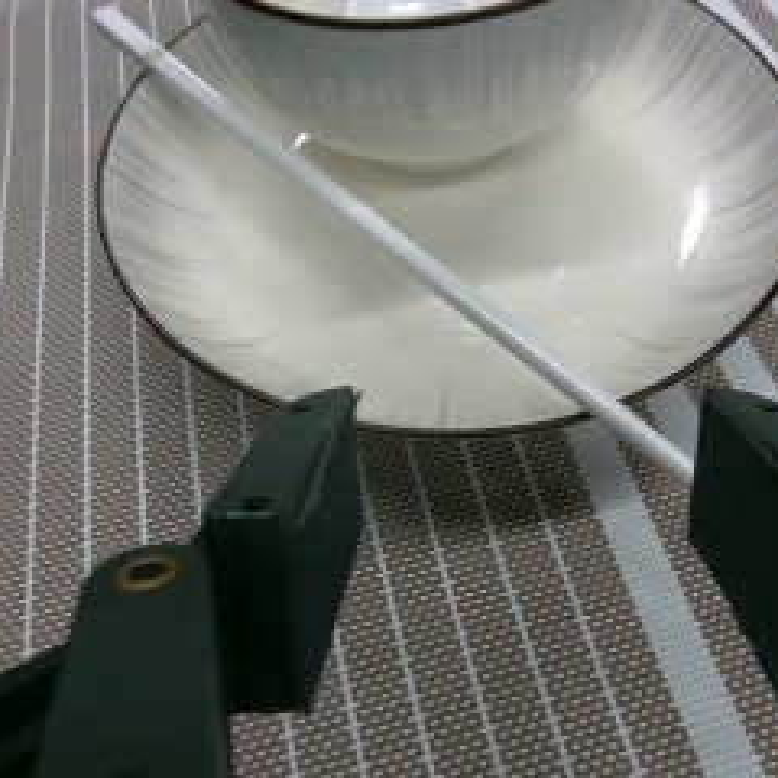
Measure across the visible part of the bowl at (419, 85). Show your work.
True span ≈ 7.9 cm
Edges: (254, 85), (588, 85)
Span in pixels = 588 - 254 = 334 px
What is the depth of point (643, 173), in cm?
21.2
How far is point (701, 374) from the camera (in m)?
0.18
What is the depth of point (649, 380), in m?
0.14
